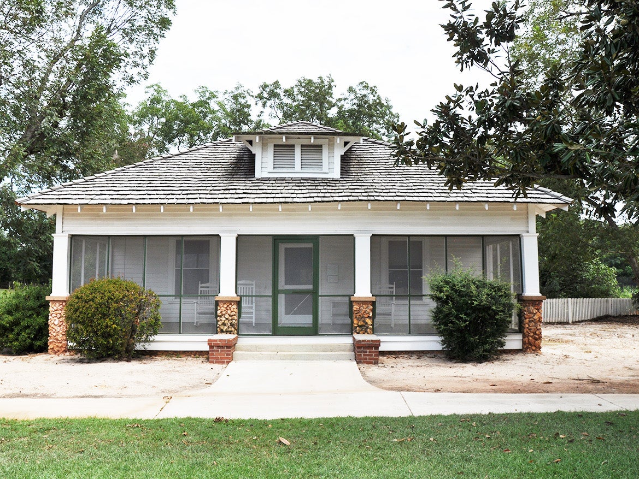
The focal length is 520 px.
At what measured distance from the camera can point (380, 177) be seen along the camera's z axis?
1357 cm

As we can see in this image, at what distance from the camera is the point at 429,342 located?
12.3 meters

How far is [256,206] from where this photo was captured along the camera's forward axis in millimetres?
12613

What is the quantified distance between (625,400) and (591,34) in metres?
5.17

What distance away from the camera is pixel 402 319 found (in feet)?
41.8

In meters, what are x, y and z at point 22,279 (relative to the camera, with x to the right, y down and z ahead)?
(-16.45, 2.21, 28.87)

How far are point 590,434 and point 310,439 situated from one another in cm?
311

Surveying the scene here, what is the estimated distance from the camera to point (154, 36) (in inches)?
962

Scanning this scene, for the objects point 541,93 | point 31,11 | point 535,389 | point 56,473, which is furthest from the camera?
point 31,11

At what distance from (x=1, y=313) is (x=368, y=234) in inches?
357

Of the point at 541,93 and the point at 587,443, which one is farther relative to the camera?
the point at 541,93

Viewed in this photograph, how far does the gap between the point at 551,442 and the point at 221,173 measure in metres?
10.7

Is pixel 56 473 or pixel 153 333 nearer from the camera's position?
pixel 56 473

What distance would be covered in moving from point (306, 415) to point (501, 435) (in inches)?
96.1

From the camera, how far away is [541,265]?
25.6m

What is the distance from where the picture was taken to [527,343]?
40.7 ft

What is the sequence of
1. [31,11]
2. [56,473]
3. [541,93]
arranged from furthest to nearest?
[31,11]
[541,93]
[56,473]

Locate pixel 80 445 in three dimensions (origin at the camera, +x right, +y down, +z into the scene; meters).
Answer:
(-2.48, 2.14, 5.41)

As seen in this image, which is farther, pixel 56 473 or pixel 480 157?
pixel 480 157

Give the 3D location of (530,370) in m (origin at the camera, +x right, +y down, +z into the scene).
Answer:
(4.16, 2.59, 10.27)

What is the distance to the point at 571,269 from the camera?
25936 mm

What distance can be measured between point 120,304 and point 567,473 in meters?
9.12

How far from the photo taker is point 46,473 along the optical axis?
15.3 feet
